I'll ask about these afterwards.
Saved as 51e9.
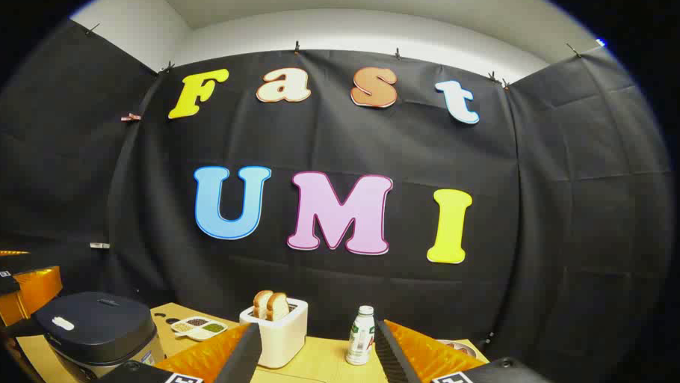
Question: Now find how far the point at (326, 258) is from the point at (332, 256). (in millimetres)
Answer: 26

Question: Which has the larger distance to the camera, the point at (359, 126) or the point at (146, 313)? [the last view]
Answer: point at (359, 126)

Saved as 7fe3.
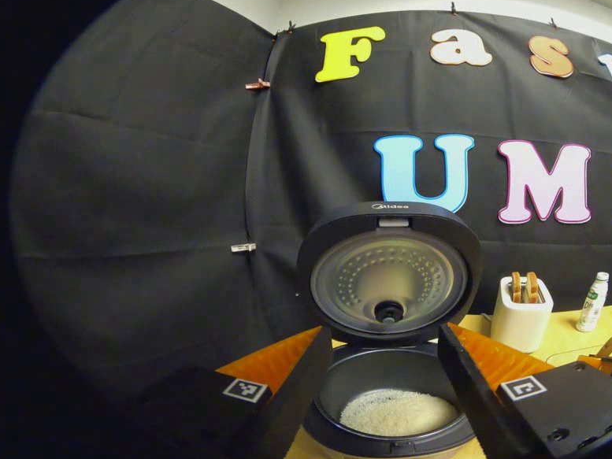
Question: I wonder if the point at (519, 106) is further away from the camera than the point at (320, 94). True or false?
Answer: False

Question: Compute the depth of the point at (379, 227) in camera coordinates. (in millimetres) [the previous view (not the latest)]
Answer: 845

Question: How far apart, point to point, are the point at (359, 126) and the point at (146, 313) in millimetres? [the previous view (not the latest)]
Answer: 952

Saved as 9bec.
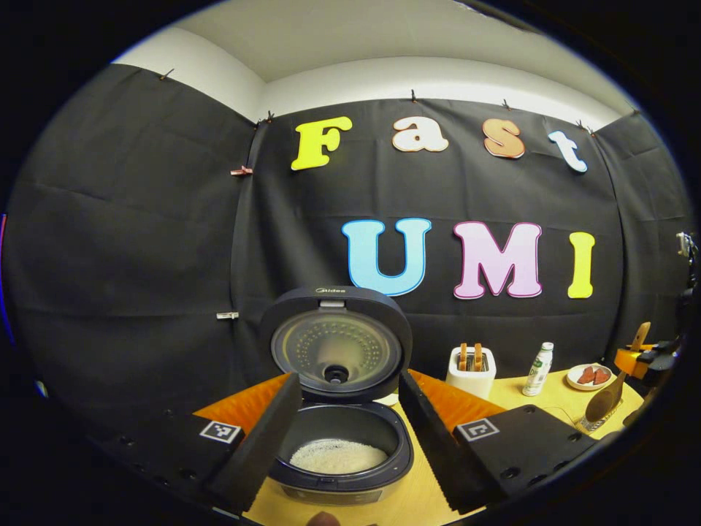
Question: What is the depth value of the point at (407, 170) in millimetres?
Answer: 873

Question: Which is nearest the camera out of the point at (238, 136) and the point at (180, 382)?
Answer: point at (180, 382)

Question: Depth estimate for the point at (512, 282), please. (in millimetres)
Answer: 711

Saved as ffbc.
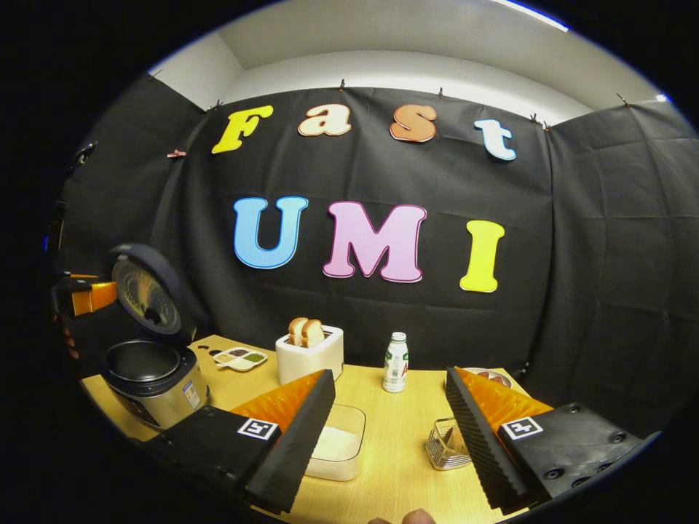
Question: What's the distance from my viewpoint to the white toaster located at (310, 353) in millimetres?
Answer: 517

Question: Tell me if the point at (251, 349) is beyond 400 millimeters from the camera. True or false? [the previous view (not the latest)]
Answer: True

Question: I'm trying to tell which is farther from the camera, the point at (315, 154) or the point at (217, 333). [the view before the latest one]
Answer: point at (315, 154)

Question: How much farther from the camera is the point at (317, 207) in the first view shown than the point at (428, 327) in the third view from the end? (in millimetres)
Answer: 526

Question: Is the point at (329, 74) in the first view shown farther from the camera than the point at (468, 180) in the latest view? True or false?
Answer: True

